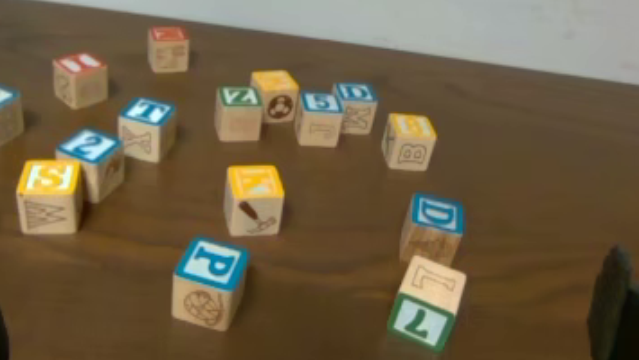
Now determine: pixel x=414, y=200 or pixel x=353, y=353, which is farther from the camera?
Pixel x=414, y=200.
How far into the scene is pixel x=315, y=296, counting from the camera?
Around 324 mm.
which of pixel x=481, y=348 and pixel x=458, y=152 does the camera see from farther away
Pixel x=458, y=152.
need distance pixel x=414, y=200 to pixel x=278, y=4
Around 316 mm.
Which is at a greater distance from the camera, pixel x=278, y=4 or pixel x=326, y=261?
Pixel x=278, y=4.
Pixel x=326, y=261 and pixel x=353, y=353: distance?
Around 63 mm.
